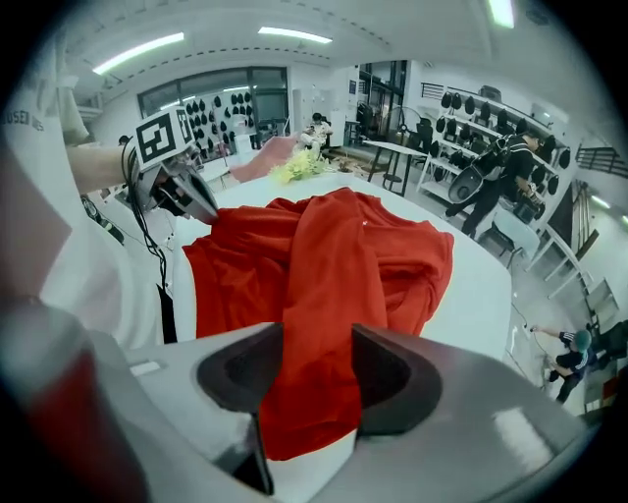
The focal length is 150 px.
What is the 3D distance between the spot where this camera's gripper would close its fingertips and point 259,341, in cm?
4.0

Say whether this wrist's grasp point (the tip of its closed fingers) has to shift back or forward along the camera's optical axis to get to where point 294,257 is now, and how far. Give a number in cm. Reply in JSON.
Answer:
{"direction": "forward", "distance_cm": 9.6}

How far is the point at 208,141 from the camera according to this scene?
265.6 cm

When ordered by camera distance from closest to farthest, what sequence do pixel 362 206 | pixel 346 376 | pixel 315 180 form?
1. pixel 346 376
2. pixel 362 206
3. pixel 315 180

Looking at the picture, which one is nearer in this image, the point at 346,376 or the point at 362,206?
the point at 346,376

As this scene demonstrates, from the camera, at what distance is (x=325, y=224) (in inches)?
9.37

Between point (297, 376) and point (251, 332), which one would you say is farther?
point (297, 376)

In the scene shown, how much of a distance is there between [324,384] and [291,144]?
5.929 feet

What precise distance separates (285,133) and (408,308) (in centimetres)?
493.3

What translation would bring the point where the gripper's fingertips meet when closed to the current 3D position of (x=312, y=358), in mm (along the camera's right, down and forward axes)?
(7, 52, 23)

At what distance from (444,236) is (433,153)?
2798 millimetres

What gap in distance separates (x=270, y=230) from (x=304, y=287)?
0.12 metres

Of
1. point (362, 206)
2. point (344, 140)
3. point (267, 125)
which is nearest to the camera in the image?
point (362, 206)

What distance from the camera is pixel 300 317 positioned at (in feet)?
0.51

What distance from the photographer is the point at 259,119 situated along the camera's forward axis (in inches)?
117.40

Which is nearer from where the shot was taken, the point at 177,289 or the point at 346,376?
the point at 346,376

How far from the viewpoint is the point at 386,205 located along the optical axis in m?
0.37

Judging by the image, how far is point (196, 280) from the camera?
20.4cm

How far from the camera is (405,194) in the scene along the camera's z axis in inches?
88.49

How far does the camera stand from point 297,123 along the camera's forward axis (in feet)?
10.21

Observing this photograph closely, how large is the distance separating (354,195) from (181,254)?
1.368 feet

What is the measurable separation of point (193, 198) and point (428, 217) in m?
0.52

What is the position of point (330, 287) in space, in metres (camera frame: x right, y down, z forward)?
(0.021, 0.043, 0.176)

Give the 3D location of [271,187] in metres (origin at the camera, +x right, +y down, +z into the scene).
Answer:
(-0.139, -0.217, 0.462)

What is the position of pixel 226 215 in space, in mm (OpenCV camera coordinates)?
(-152, -64, 234)

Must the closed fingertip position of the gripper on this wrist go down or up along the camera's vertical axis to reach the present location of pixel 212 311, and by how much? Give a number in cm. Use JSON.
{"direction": "down", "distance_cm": 2.9}

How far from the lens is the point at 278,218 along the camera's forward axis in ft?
0.79
